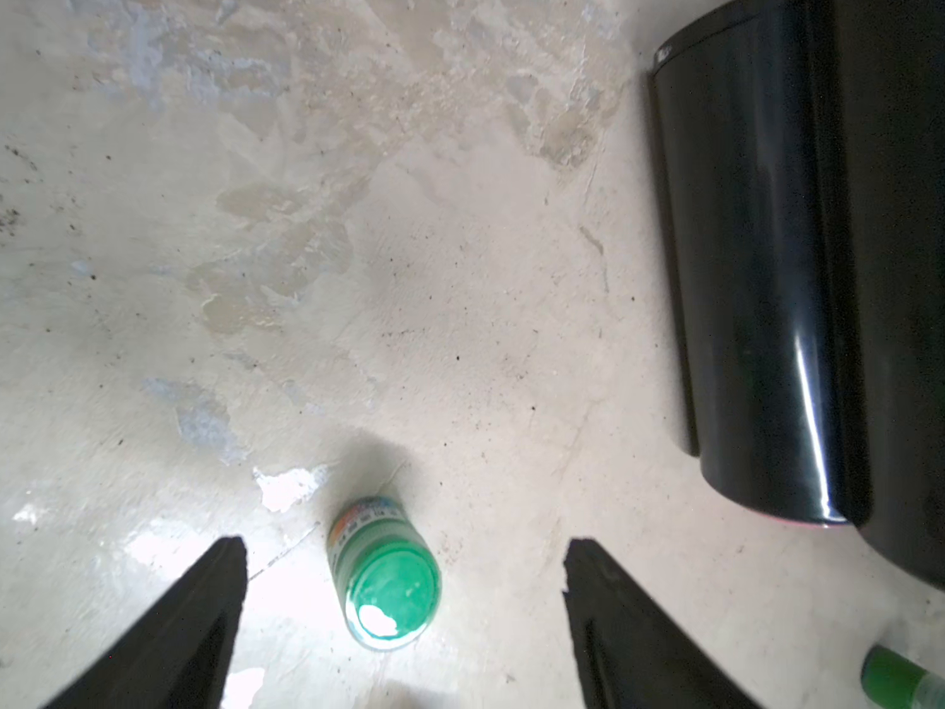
1. fingertips to the green-lidded jar at pixel [381, 560], forward component along the gripper's pointing direction only?
2.4 centimetres
2. In the gripper's own frame, what is the left/right and up/down move toward the green-lidded jar at pixel [381, 560]?
0.9 centimetres left, then 3.4 centimetres down
